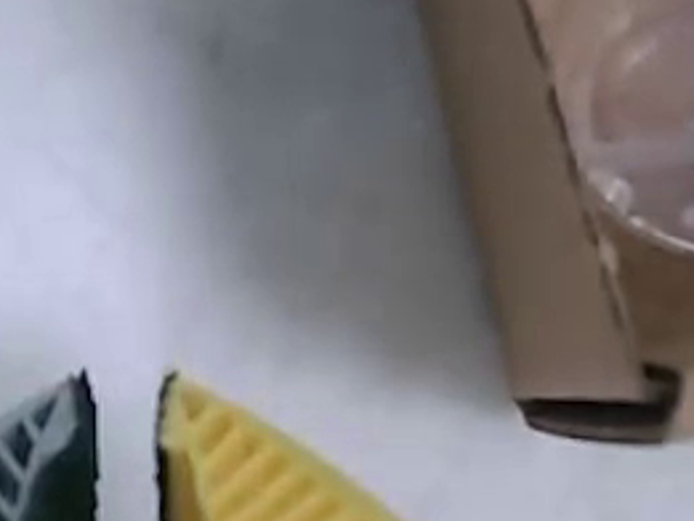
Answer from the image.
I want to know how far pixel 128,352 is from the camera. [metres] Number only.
0.154
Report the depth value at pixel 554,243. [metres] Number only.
0.127
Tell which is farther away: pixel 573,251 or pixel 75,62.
pixel 75,62
